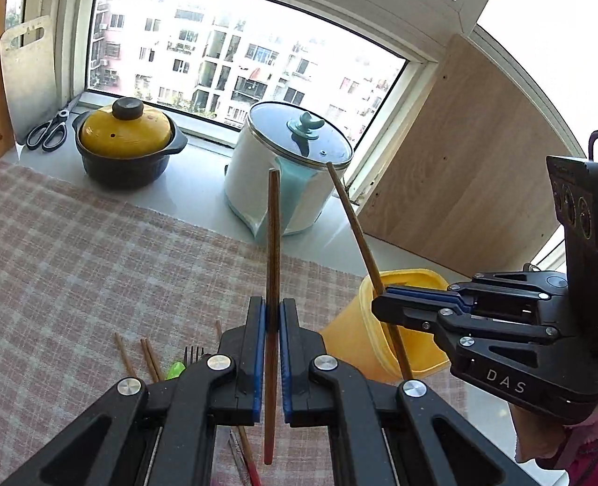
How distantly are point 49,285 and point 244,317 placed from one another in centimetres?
25.3

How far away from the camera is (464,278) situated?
634 mm

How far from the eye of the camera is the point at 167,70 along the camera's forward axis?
1.524ft

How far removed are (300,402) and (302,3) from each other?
50.0cm

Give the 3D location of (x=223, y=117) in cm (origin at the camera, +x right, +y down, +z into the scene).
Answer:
(-15.3, -26.3, 54.9)

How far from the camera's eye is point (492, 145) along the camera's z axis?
1.412 ft

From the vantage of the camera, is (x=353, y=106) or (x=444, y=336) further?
(x=353, y=106)

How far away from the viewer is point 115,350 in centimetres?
25.2

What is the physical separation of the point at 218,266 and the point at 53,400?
276 mm

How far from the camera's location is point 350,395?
0.225 ft

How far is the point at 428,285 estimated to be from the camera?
13.12 inches

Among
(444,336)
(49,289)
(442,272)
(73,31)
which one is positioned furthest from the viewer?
(442,272)

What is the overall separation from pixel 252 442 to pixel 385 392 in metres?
0.26

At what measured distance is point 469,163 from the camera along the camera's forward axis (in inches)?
18.04

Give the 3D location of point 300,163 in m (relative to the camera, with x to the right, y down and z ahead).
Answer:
(0.002, -0.098, 0.351)

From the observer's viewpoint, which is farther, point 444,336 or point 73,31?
point 73,31

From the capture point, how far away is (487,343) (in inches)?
4.12

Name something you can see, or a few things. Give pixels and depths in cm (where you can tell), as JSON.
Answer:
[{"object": "yellow-lidded pot", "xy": [126, 144], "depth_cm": 32.7}, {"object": "cloth", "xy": [58, 256], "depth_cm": 27.4}, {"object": "board", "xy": [27, 74]}, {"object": "white pot", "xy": [288, 167], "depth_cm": 34.1}]
